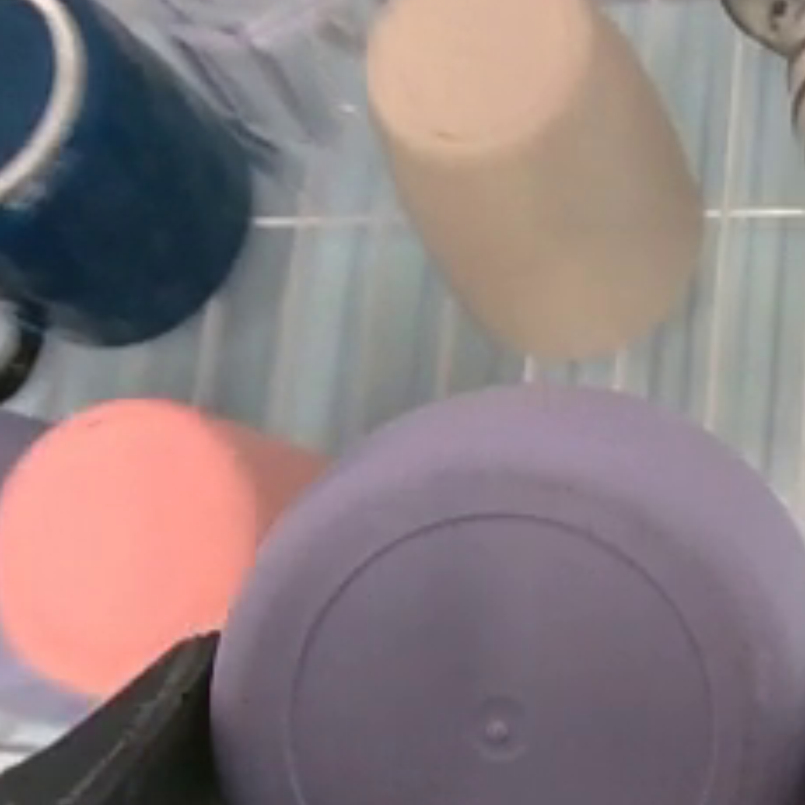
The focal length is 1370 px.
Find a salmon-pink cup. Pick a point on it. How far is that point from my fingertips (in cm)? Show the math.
Where the fingertips would meet: at (540, 674), depth ~ 14.9 cm
Salmon-pink cup: at (134, 512), depth ~ 26.9 cm
Forward = object depth - fingertip depth = 26.9 - 14.9 = 12.0 cm
Right of the fingertips ~ -8.1 cm
Down from the fingertips ~ -1.8 cm
Distance = sqrt(forward**2 + right**2 + down**2) = sqrt(12.0**2 + (-8.1)**2 + (-1.8)**2) = 14.6 cm
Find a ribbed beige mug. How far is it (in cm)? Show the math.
Position in the image: (547, 187)
Edges: (410, 221), (649, 82)
Size in the image = sqrt((649 - 410)**2 + (221 - 82)**2) = 276 px
Actual size ~ 6.5 cm
Distance from the camera = focal length * actual size / size in the image = 1370 * 6.5 / 276 = 32.3 cm
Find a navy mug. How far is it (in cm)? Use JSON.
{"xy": [26, 145], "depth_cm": 34.9}
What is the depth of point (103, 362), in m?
0.471
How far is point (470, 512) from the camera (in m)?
0.122
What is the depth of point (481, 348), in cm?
44.2
